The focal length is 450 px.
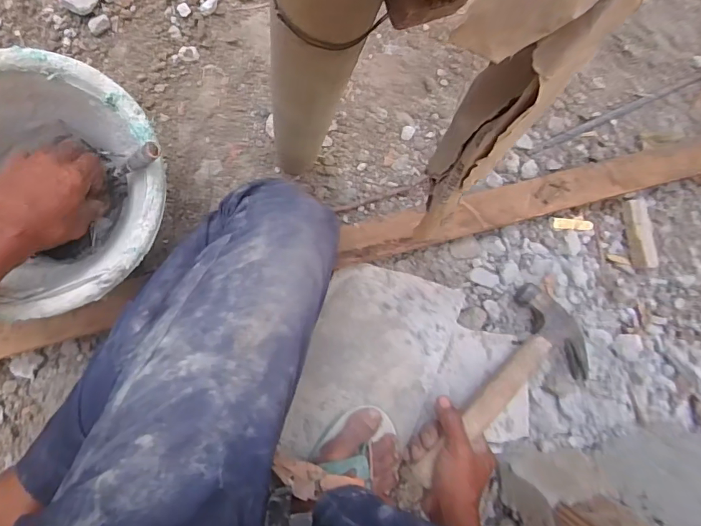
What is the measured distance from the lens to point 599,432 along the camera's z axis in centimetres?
72.3

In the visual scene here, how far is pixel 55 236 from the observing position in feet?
1.287

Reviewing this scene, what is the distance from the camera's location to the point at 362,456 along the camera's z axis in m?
0.606

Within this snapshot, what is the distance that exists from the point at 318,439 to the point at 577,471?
331 millimetres

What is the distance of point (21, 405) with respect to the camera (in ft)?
1.742

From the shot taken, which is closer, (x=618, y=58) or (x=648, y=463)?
(x=648, y=463)

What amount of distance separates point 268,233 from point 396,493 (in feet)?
1.502

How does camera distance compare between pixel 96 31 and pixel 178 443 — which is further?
pixel 96 31

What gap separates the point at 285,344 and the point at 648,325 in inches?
23.68

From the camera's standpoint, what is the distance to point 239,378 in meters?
0.397

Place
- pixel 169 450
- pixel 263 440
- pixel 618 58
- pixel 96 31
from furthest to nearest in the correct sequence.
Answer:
pixel 618 58
pixel 96 31
pixel 263 440
pixel 169 450

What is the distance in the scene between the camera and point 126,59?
21.40 inches

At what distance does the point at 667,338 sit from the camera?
77.1 centimetres

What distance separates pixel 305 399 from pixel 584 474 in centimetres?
36.0

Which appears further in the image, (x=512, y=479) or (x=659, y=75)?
(x=659, y=75)

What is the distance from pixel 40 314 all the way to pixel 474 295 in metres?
0.549

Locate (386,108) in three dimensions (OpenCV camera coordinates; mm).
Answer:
(46, -226, 659)

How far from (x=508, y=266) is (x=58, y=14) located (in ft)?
2.311

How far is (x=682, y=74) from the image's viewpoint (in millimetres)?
771

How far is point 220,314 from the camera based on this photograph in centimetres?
40.5

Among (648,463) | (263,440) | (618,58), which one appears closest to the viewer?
(263,440)

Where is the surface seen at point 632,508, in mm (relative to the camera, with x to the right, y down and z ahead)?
(311, 277, 595)

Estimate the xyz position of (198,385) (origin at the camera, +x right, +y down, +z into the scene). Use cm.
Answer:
(-13.5, 10.5, 38.1)
